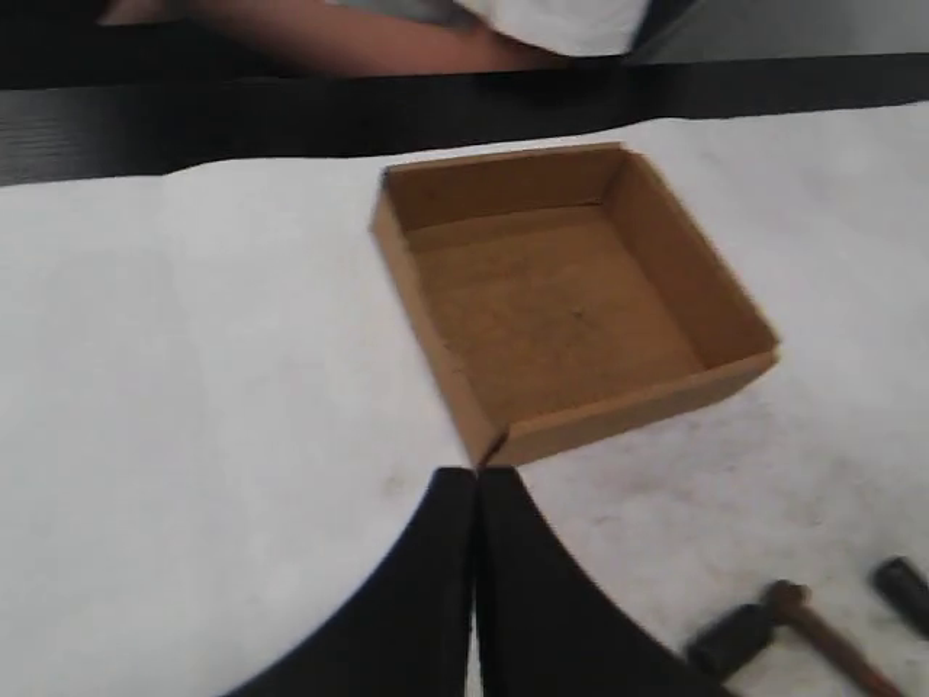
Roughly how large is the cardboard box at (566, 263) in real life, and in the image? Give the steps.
Physical size ≈ 15.5 cm
Edge pixels: (522, 153), (632, 427)
Size in the image = √((632 - 522)² + (427 - 153)²) = 295 px
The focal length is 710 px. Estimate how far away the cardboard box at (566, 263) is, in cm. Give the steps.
Depth = focal length × physical size / size in the image = 710 × 15.5 / 295 = 37.3 cm
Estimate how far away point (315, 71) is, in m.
0.512
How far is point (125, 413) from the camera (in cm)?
28.2
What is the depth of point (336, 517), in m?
0.278
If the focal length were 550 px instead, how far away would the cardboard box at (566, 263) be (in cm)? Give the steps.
Depth = focal length × physical size / size in the image = 550 × 15.5 / 295 = 28.9 cm
